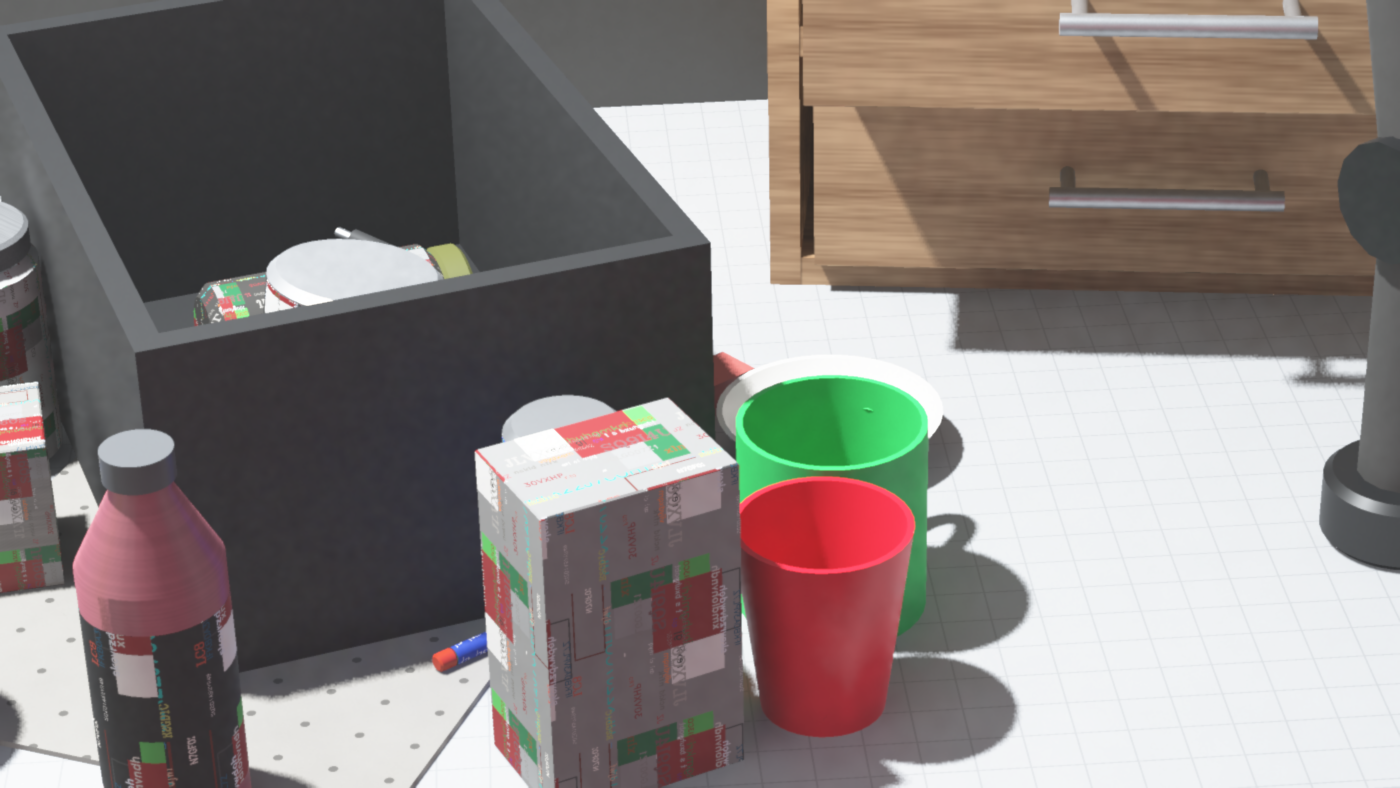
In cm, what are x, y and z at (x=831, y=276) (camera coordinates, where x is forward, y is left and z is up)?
(177.4, -7.2, 6.4)

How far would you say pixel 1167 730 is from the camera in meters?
1.404

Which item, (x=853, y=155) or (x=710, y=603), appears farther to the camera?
(x=853, y=155)

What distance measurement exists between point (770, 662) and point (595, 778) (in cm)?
9.5

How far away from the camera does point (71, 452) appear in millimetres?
1635

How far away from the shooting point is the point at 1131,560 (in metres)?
1.525

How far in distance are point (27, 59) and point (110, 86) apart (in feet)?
0.153

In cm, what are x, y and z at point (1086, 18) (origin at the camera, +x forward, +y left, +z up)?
(154.1, -18.4, 17.9)

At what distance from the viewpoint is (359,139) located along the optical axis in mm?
1765

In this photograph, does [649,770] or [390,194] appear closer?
[649,770]

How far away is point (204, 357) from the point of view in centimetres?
137.4

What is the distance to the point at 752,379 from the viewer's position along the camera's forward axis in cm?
164.4

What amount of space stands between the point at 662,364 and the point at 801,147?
1.076 feet

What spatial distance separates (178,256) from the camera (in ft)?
5.768

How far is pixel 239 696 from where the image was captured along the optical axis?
134.3 cm

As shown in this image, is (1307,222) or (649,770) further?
(1307,222)

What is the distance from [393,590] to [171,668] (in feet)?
0.581
